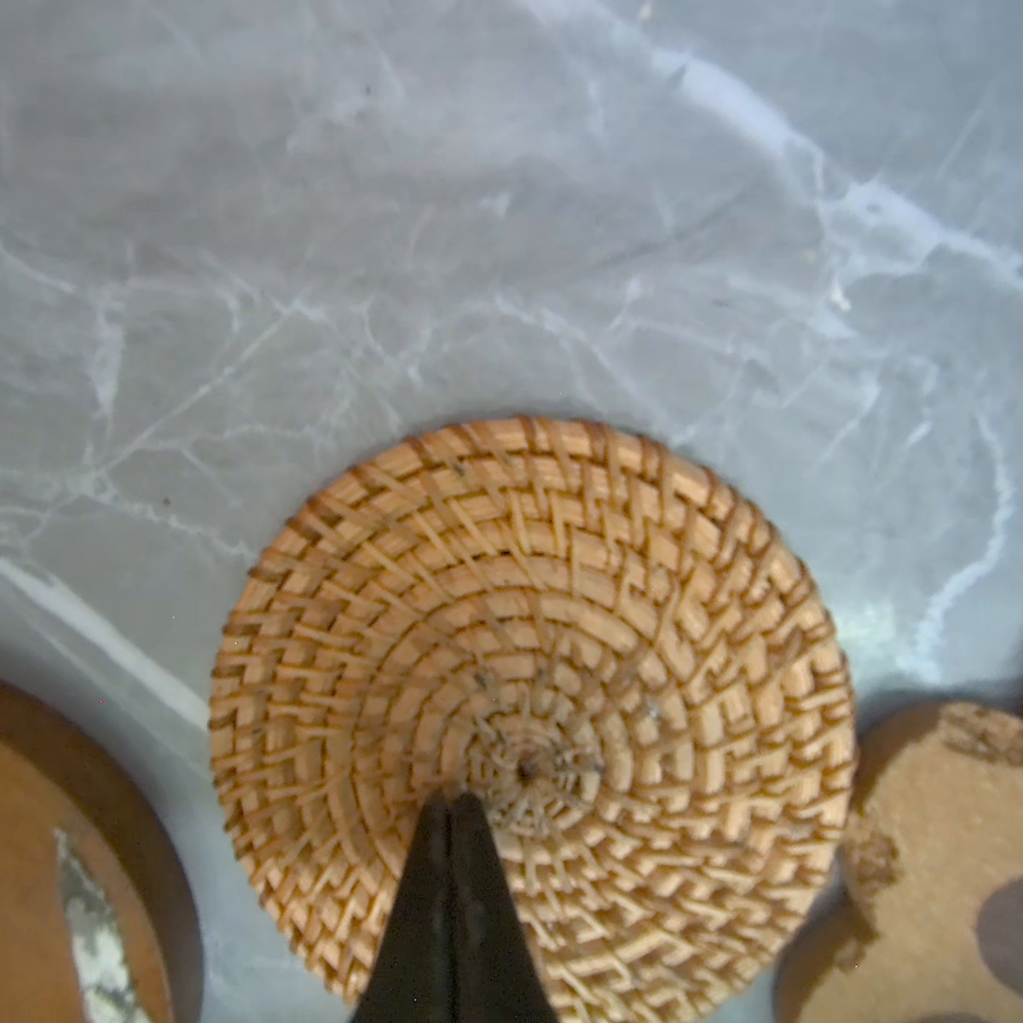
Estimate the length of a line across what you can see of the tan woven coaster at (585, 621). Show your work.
Physical size: about 10.6 cm
Edges: (210, 719), (853, 719)
Size in the image = 853 - 210 = 643 px
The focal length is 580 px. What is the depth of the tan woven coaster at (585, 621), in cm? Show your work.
Distance from the camera = focal length * physical size / size in the image = 580 * 10.6 / 643 = 9.6 cm
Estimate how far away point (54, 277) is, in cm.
9.5
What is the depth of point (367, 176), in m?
0.090
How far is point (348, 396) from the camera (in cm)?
9.4
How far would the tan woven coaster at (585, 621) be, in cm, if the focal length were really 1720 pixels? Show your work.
Distance from the camera = focal length * physical size / size in the image = 1720 * 10.6 / 643 = 28.4 cm
